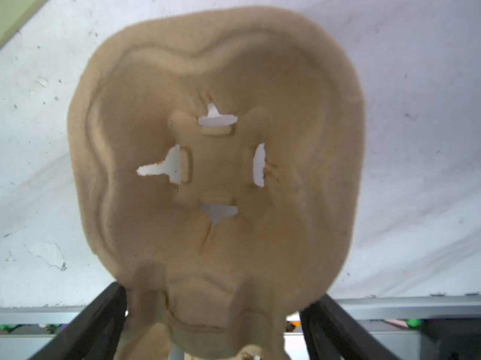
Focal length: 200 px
What vertical jog, in the gripper frame, puts the fingertips in line with the brown pulp cup carrier? 0.092 meters up
What is the projected distance from the fingertips to the brown pulp cup carrier along the approach direction? 0.007 meters
